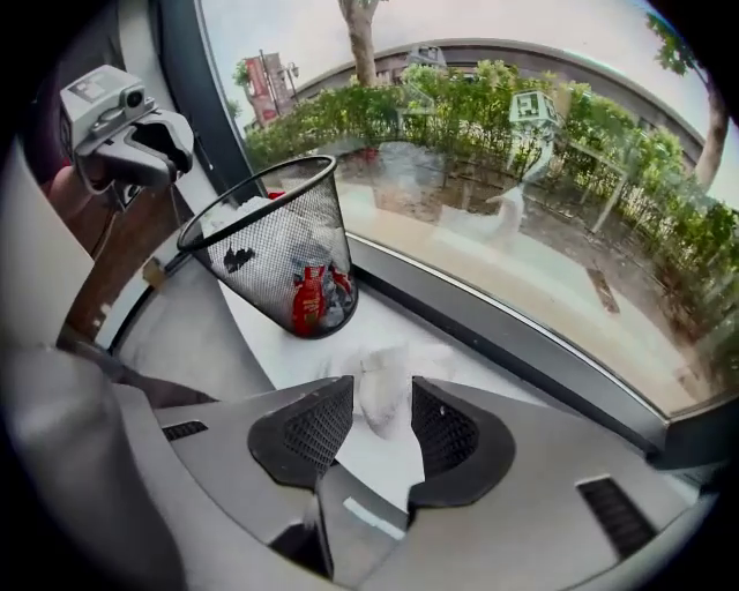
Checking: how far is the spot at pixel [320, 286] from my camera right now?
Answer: The camera is 248 millimeters from the spot at pixel [320, 286].
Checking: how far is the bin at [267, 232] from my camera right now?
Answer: The camera is 162 millimeters from the bin at [267, 232].
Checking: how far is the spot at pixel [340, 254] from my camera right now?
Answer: The camera is 253 millimeters from the spot at pixel [340, 254].
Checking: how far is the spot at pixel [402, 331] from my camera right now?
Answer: The camera is 301 millimeters from the spot at pixel [402, 331].
